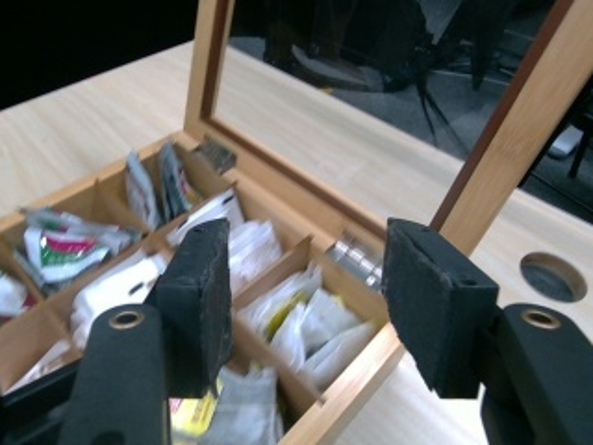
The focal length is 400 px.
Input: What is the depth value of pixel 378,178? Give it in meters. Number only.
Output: 0.234
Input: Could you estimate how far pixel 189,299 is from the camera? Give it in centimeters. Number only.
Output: 6.1
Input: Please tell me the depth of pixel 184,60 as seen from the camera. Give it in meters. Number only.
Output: 0.554
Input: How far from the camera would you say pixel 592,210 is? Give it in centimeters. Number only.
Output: 131.1
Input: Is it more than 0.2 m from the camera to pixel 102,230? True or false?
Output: True.
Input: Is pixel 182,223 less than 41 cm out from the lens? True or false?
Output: True.
